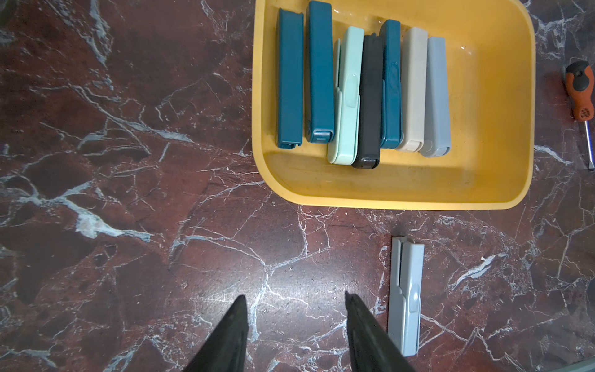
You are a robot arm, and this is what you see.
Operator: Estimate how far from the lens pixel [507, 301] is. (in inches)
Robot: 13.9 inches from the camera.
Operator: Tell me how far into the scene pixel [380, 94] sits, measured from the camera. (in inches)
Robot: About 9.6 inches.
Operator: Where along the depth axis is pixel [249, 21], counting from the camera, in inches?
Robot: Roughly 9.7 inches.
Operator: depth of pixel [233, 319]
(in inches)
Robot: Around 3.0 inches.
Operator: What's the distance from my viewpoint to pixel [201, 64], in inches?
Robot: The camera is 9.1 inches from pixel [201, 64].
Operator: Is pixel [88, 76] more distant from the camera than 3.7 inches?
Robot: Yep
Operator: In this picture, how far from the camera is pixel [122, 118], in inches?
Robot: 8.3 inches.
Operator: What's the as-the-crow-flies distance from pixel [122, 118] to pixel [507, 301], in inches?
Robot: Close to 24.0 inches.
